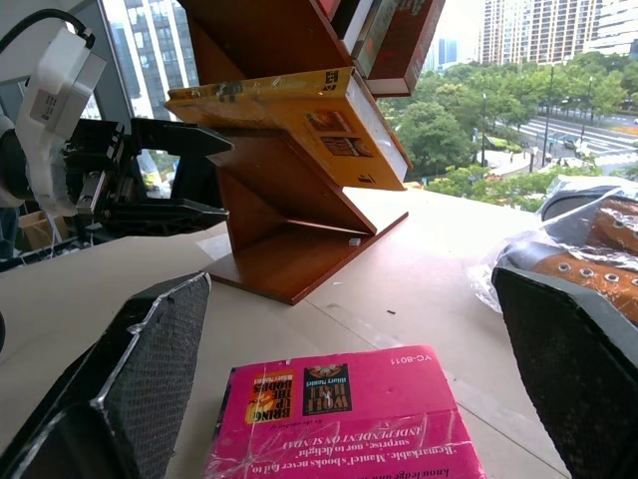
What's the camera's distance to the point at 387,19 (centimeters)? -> Close to 43.2 cm.
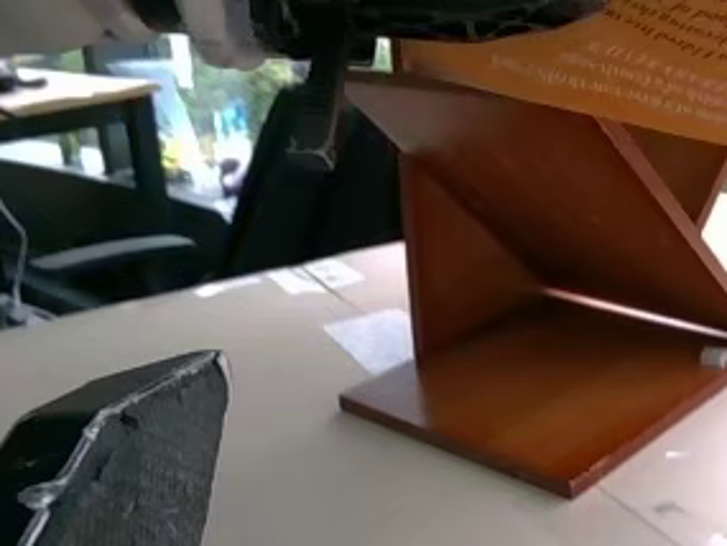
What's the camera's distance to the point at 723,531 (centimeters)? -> Close to 39.4 cm.
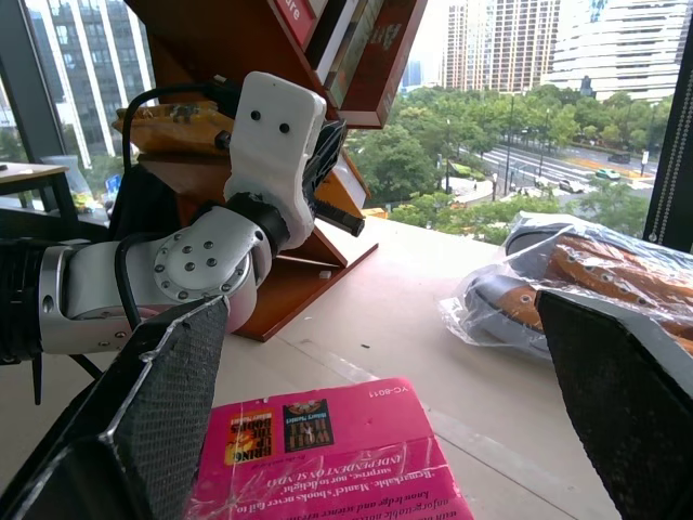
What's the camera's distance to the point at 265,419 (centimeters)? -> Close to 28.1 cm.
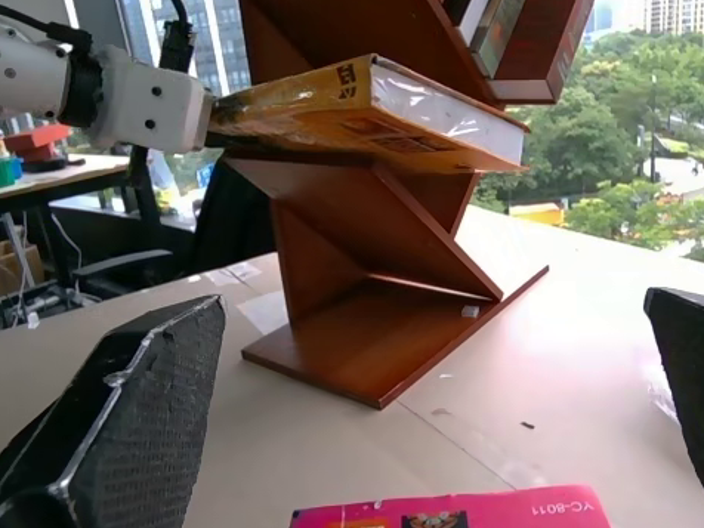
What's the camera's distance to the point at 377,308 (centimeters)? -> Close to 55.7 cm.
